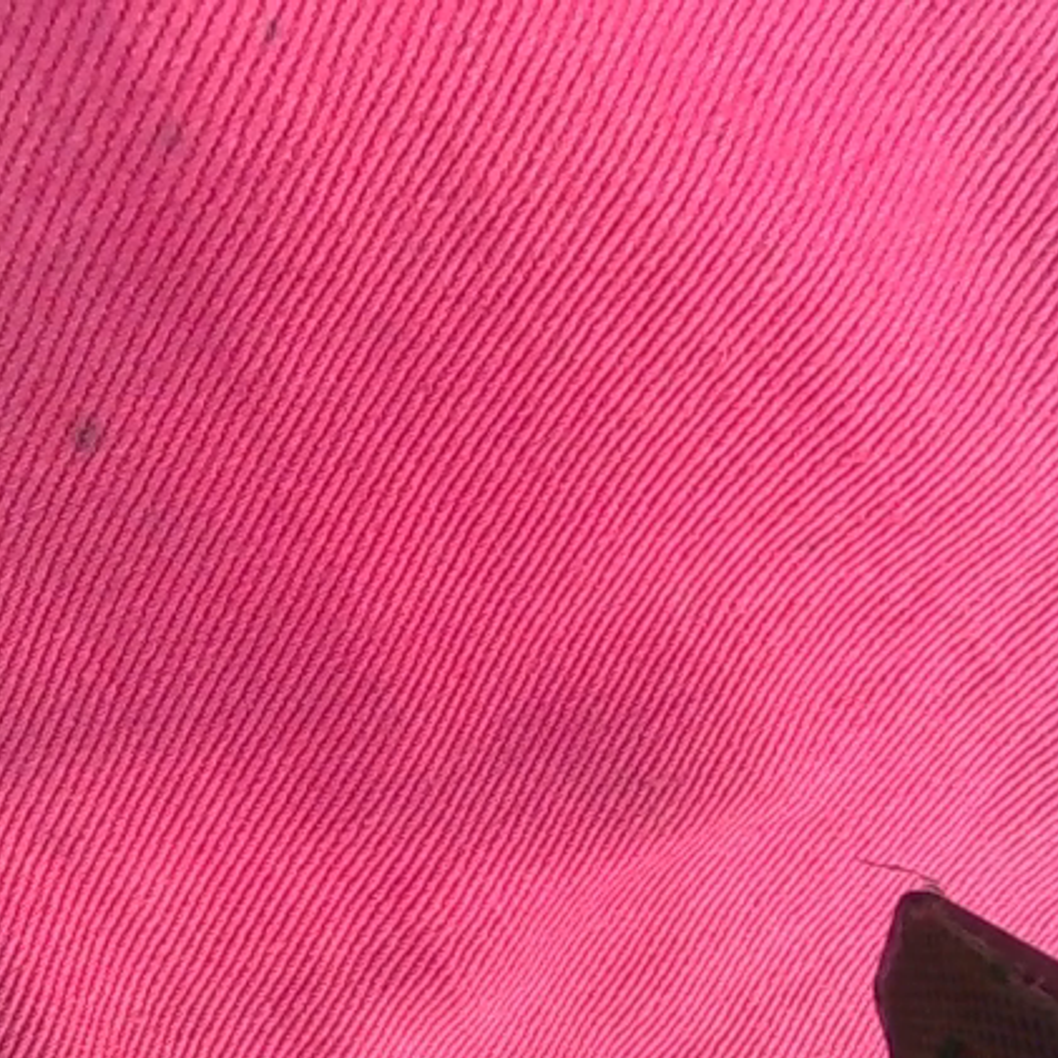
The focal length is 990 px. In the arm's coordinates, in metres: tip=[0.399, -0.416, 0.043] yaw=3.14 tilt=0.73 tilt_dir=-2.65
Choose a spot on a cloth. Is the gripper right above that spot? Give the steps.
Cloth: at (398, 503)
Where the gripper would land: (373, 929)
Offset right in the picture ~ 0.003 m
Offset up in the picture ~ 0.043 m
Picture right, in the arm's axes = (cos(yaw), sin(yaw)) = (cos(3.14), sin(3.14)) = (-1.000, 0.002)
Picture up, in the arm's axes = (-sin(yaw), cos(yaw)) = (-0.002, -1.000)
Move = offset right * picture right + offset up * picture up = 0.003 * (-1.000, 0.002) + 0.043 * (-0.002, -1.000) = (-0.003, -0.043) m
Goal = tip + move = (0.399, -0.416) + (-0.003, -0.043) = (0.396, -0.459) m
Distance to move = sqrt((-0.003)**2 + (-0.043)**2) = 0.043 m
Lined up (within 0.02 m)? 0.043 >= 0.02, so no
